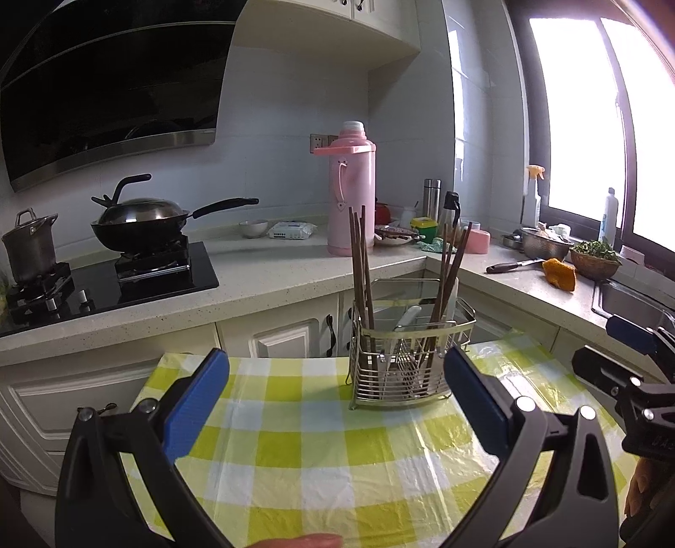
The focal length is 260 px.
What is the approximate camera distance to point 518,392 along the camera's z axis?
0.333 m

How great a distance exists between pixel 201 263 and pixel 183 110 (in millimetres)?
516

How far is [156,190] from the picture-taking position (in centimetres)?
76.1

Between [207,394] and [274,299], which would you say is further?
[274,299]

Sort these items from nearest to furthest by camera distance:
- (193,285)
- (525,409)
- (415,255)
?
(525,409)
(193,285)
(415,255)

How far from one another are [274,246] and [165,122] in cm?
58.0

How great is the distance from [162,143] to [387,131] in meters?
0.936

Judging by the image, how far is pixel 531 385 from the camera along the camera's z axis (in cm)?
34.2

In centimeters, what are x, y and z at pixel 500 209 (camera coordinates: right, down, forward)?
(74.8, -31.3, 99.1)

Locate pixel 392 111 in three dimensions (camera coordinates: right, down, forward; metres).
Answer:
(0.254, -0.749, 0.981)

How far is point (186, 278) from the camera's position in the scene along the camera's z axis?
1.750 ft

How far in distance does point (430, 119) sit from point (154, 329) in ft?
3.585

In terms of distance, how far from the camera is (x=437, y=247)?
76.0cm

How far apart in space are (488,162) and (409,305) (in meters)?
0.994

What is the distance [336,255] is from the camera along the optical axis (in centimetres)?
71.6

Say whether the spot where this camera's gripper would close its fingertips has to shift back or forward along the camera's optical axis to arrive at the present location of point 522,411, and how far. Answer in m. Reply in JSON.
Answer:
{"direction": "back", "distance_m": 0.069}

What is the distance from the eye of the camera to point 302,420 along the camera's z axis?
0.320m

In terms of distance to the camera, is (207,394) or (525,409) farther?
(207,394)

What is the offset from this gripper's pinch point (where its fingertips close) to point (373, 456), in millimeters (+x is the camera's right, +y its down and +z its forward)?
(45, 185, 133)

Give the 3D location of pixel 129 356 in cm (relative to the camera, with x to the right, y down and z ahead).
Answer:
(-41.3, 15.7, 37.9)

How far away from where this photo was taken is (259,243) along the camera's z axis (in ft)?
2.731

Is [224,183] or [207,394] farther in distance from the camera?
[224,183]

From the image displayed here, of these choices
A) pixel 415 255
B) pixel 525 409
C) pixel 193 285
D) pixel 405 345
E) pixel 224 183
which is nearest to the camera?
pixel 525 409

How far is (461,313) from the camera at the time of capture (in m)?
0.362

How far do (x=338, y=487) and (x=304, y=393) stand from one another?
16.7 centimetres

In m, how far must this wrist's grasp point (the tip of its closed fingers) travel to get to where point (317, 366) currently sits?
0.324

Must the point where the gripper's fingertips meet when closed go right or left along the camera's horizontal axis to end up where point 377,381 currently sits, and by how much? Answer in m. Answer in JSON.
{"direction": "right", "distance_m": 0.057}
